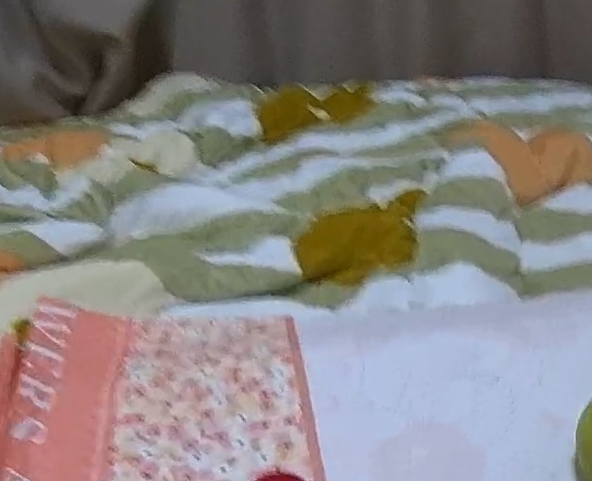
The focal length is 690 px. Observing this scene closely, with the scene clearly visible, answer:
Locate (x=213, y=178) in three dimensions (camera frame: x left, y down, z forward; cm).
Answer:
(12.5, -9.6, 104.1)

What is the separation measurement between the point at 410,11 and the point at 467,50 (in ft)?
0.545

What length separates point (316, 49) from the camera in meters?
1.443

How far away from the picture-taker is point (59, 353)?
40.7 centimetres

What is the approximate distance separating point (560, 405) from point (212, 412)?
0.608 ft

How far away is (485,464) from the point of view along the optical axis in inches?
12.09

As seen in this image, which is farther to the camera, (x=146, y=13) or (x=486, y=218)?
(x=146, y=13)

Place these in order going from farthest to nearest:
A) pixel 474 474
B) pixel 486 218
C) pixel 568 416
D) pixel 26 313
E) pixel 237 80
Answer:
pixel 237 80, pixel 486 218, pixel 26 313, pixel 568 416, pixel 474 474

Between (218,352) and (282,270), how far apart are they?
0.374 m

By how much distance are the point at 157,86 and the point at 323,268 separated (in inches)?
28.19

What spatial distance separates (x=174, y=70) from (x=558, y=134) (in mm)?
778

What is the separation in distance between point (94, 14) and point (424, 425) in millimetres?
1097

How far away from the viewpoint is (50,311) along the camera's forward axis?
43.2 cm

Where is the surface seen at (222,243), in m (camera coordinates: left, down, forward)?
(0.089, 0.003, 0.833)

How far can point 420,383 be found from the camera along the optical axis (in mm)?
360

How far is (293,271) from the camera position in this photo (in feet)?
2.547

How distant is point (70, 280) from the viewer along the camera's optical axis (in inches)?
29.66

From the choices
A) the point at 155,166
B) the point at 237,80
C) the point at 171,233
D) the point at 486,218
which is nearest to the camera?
the point at 486,218

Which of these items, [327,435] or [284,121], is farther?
[284,121]

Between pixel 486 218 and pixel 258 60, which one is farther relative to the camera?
pixel 258 60

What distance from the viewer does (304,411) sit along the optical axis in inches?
13.72

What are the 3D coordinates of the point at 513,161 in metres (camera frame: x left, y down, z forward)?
(-0.301, -0.120, 0.929)

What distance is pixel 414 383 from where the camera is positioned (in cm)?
36.0
